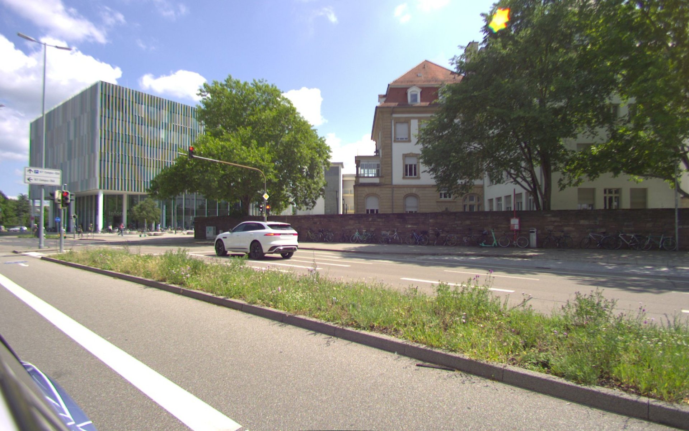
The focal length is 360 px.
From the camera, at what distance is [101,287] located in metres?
8.23

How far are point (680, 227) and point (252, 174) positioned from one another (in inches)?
1130

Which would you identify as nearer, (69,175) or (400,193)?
(400,193)

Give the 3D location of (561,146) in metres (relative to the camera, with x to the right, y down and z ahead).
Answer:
(12.96, -3.84, 20.89)

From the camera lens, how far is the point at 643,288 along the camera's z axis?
9087 mm

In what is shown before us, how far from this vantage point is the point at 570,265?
15284mm

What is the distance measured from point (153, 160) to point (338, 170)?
3966 cm

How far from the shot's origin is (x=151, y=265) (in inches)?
358

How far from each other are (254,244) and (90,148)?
7074cm

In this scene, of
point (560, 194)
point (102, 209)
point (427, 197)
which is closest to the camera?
point (560, 194)

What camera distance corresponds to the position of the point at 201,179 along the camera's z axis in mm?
30317

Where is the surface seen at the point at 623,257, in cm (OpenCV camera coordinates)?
(1287, 190, 1618)

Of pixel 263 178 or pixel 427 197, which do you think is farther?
pixel 427 197

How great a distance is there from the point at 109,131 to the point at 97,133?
2018mm

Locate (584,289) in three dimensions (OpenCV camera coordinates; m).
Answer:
(5.91, 1.76, 8.63)

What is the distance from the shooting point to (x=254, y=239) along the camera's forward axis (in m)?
15.4

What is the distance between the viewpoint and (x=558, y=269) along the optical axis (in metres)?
14.3

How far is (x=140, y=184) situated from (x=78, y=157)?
1370 cm

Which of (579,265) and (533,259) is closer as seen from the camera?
(579,265)

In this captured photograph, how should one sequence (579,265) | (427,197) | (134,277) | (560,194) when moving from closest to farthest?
1. (134,277)
2. (579,265)
3. (560,194)
4. (427,197)

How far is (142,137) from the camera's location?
73268 mm

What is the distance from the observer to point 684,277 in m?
12.1

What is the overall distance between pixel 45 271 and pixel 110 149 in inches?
2657
